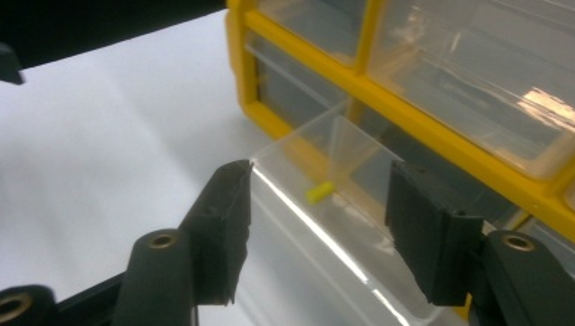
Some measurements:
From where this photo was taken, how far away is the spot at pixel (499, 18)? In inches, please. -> 5.3 in
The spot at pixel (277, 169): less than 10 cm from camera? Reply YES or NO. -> NO
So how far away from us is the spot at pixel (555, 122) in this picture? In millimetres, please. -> 136 mm
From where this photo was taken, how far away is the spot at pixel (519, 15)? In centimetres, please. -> 12.9 cm
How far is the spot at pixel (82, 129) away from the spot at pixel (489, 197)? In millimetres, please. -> 370 mm
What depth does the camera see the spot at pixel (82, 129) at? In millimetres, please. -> 337 mm
